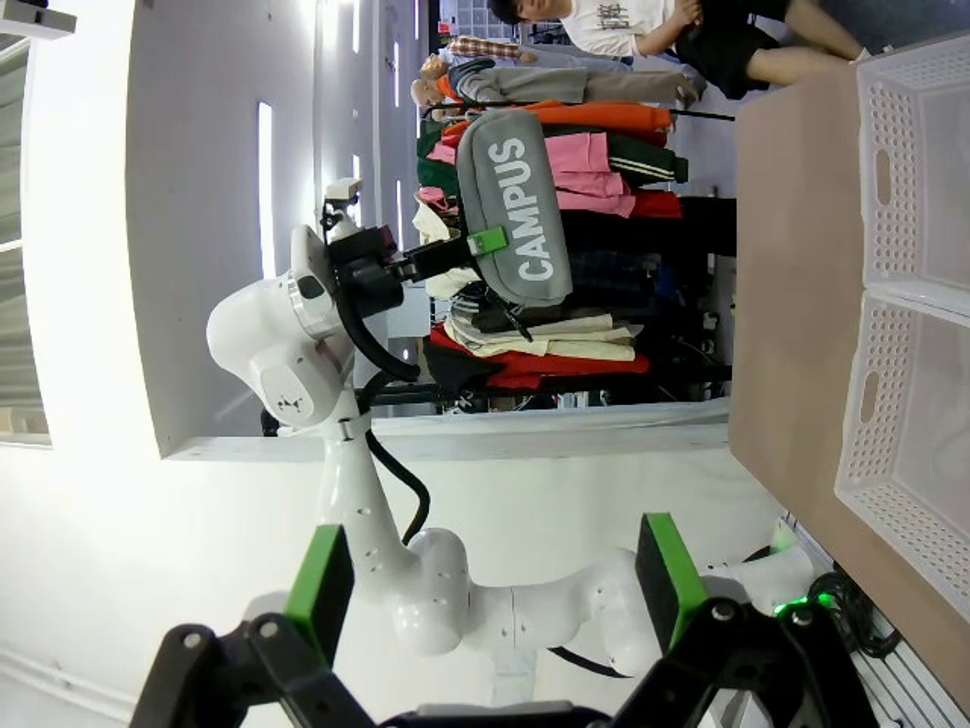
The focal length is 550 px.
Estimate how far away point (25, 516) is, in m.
1.87
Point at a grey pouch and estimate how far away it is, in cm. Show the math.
Pixel: (506, 185)
Edges: (491, 111), (530, 307)
Span in the image = sqrt((530 - 491)**2 + (307 - 111)**2) = 200 px
Real span ~ 20.7 cm
Depth = focal length * real span / span in the image = 550 * 20.7 / 200 = 56.9 cm
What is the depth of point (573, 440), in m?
2.00
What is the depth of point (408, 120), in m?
6.45
